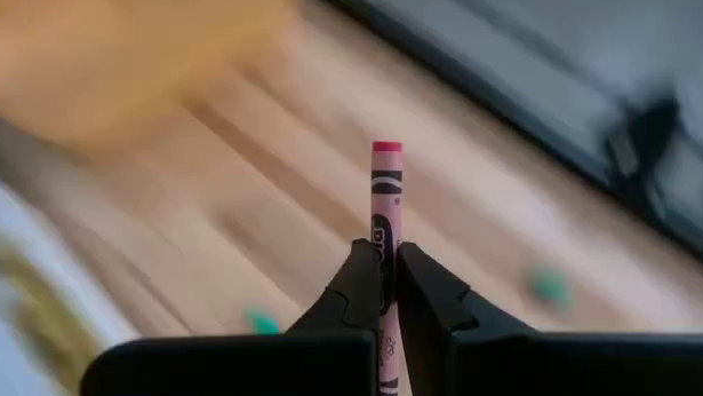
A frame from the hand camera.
Check the photo: how much farther is the spot at <617, 305> than the pink crayon at <385, 206>? [m] Reply in plain English.
=> The depth of the spot at <617, 305> minus the depth of the pink crayon at <385, 206> comes out to 0.124m.
Check the photo: how much farther is the spot at <602, 65> than the spot at <4, 342>? [m] Reply in plain English.
=> The depth of the spot at <602, 65> minus the depth of the spot at <4, 342> comes out to 0.142m.
Check the photo: how much farther is the spot at <418, 99> than the spot at <81, 279>? [m] Reply in plain English.
=> The depth of the spot at <418, 99> minus the depth of the spot at <81, 279> comes out to 0.081m.
